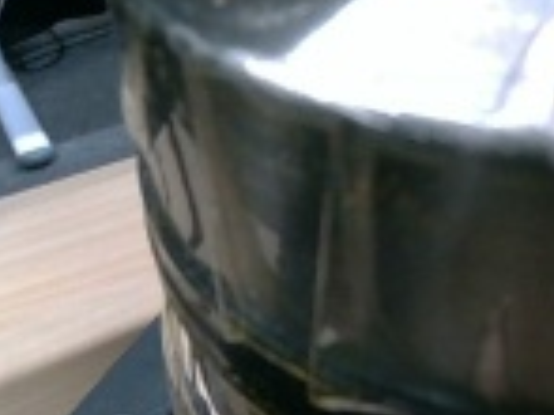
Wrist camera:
Prompt: the spot at column 58, row 149 further than 320 cm from cam
(yes/no)
Response: no

Prompt: Given the spot at column 126, row 296 and the spot at column 442, row 254, return the one closer to the camera.
Response: the spot at column 442, row 254

Prompt: How far from the camera would you say the spot at column 99, row 348 is?
Response: 38.5 cm

Prompt: What depth does the camera see the spot at column 390, row 326 at?
Response: 4.9 cm

Prompt: What's the camera's distance to the spot at column 54, row 409?
Response: 35.8 cm

Prompt: I want to know how far the spot at column 533, row 284 is from the camera.
Response: 4.4 cm

